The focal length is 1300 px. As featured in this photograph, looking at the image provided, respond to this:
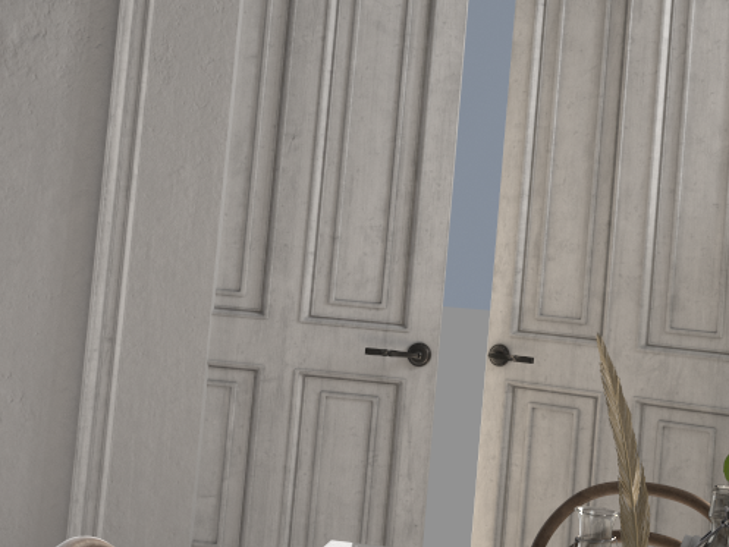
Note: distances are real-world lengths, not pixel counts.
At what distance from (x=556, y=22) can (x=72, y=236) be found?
1.87 meters

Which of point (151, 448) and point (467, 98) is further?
point (467, 98)

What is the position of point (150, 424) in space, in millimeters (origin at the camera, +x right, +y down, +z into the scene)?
(-725, 510, 4516)

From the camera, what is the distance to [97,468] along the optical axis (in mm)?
4544

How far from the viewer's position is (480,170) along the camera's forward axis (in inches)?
1799

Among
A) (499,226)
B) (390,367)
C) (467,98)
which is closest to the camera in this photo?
(390,367)

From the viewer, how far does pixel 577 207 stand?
14.9 feet

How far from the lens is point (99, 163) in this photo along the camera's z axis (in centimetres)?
456

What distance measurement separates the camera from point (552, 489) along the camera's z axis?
456 cm

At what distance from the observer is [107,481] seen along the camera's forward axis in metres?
4.54

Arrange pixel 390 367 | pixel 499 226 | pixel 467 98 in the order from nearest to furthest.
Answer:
pixel 390 367, pixel 499 226, pixel 467 98

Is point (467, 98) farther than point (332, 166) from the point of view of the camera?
Yes

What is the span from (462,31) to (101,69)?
127 centimetres

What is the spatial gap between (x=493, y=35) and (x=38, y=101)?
40994 millimetres

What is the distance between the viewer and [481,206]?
151ft

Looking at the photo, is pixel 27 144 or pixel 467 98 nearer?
pixel 27 144

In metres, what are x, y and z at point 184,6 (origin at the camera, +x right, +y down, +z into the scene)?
(-0.63, -0.93, 4.51)

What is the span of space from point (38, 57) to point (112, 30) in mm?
283

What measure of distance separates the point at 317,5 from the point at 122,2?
68 cm

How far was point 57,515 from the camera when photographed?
4577 mm

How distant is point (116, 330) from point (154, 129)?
2.30ft

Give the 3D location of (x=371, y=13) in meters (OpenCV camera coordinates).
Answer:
(0.02, -0.89, 4.42)

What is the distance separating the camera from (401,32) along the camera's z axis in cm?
440
